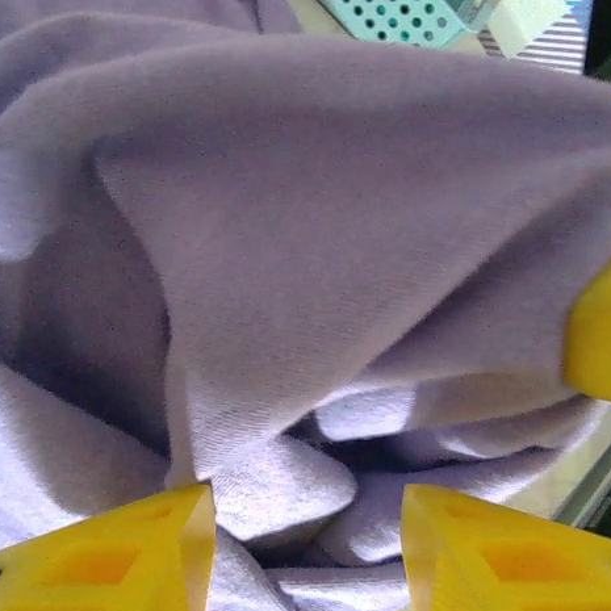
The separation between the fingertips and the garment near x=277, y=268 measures 0.047 m.
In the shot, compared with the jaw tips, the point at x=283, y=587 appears lower.
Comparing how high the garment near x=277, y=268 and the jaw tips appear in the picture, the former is higher.
